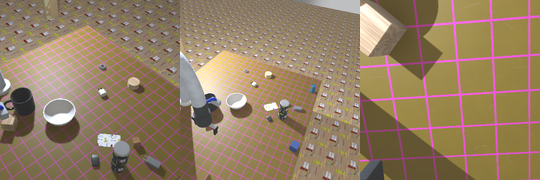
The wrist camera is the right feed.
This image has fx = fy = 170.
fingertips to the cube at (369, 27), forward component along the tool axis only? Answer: 8.7 cm
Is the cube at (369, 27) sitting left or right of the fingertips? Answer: left
